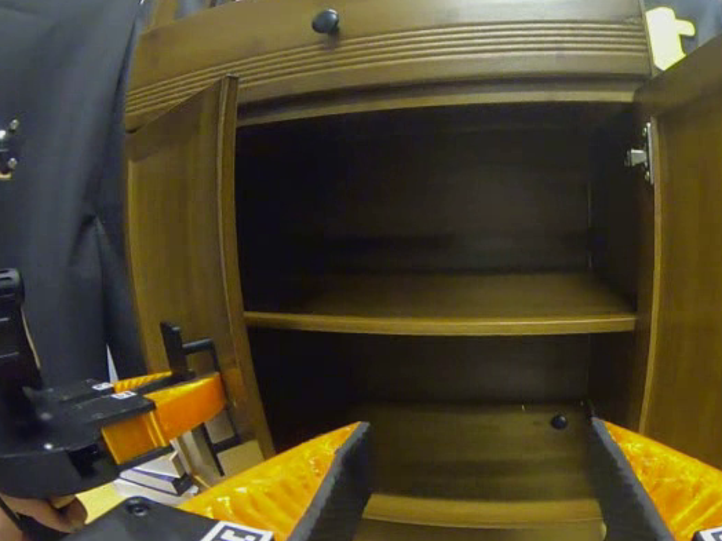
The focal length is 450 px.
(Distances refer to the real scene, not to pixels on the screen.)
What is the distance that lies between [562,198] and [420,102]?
406 millimetres

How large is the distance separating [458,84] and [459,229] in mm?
379

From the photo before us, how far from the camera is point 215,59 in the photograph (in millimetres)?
399

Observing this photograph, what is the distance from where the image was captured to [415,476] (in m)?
0.538

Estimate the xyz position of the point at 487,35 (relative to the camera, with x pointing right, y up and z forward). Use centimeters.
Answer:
(9.3, 22.4, 31.2)

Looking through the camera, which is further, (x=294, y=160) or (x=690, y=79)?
(x=294, y=160)

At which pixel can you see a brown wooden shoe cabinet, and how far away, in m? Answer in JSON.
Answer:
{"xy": [409, 21], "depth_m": 0.332}

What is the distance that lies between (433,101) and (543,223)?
0.398 m

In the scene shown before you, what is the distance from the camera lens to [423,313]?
15.98 inches

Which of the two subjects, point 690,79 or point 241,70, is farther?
point 241,70

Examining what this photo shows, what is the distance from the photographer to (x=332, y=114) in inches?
14.82

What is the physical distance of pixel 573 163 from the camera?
0.635m

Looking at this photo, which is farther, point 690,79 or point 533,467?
point 533,467

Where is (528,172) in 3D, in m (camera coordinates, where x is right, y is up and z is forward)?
(0.261, 0.177, 0.649)

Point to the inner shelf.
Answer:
[444, 303]

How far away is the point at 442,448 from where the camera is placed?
0.608 m

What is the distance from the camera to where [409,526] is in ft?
1.746

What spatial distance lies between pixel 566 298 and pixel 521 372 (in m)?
0.337

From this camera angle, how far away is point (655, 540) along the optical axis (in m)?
0.063
